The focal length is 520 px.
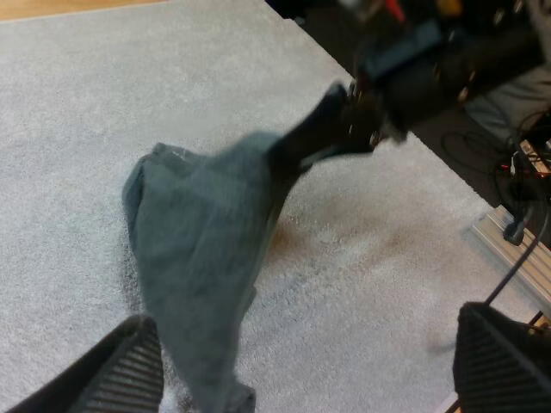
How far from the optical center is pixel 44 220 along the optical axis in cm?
48.0

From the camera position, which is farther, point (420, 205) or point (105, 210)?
point (420, 205)

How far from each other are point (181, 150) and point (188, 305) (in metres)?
0.230

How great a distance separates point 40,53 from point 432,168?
1.680ft

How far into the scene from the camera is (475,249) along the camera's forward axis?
640mm

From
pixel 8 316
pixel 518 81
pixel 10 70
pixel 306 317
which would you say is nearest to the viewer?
pixel 8 316

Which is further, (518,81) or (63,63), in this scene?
(518,81)

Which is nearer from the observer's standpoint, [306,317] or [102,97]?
[306,317]

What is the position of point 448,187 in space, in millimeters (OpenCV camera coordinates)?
(215, -38, 699)

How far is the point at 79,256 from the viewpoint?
468mm

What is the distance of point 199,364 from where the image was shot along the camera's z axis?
403 mm

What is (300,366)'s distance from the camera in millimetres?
465

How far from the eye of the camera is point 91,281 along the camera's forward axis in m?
0.456

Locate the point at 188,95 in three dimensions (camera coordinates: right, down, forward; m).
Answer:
(-0.123, -0.151, 0.660)

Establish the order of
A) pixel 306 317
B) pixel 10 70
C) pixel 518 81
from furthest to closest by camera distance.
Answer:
1. pixel 518 81
2. pixel 10 70
3. pixel 306 317

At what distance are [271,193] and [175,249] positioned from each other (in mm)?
95

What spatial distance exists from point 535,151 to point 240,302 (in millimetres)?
1037

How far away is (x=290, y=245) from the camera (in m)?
0.549

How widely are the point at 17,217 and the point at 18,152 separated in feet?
0.267

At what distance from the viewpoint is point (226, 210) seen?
0.399 m

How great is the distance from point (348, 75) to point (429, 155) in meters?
0.182

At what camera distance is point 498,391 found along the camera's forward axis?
0.087 meters

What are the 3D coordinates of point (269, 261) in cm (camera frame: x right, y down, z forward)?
(-1.8, 4.6, 52.7)
